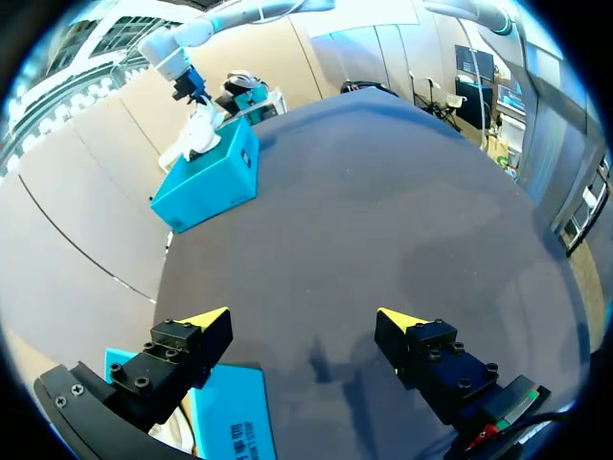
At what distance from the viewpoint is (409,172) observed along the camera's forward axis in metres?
0.40

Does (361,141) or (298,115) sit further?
(298,115)

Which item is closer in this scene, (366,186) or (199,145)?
(366,186)

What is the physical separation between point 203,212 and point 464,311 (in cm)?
62.7

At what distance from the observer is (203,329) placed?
0.249 feet

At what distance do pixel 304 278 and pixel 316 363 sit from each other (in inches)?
5.59

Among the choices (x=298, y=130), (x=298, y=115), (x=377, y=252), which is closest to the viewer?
(x=377, y=252)

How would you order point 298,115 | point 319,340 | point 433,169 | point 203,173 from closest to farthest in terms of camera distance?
point 319,340
point 433,169
point 203,173
point 298,115

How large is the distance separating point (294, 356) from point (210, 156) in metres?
0.80

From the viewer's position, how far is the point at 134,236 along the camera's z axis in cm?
135.7

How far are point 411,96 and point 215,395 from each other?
2689mm

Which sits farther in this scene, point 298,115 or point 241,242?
point 298,115

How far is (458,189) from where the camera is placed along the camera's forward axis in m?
0.33

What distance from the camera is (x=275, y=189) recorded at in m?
0.51

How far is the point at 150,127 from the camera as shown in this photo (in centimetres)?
165.1

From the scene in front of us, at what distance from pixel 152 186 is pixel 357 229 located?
93.05 inches

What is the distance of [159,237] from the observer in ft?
5.64

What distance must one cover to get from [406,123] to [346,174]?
1.079 feet

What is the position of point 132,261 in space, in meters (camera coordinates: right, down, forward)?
(-1.459, 0.222, 1.245)

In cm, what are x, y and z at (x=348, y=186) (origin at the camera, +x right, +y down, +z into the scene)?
(9.5, -10.7, 43.1)

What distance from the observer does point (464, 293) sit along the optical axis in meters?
0.22

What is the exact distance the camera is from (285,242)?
0.39 metres

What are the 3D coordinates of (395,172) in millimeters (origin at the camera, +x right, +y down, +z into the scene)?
(202, -139, 409)
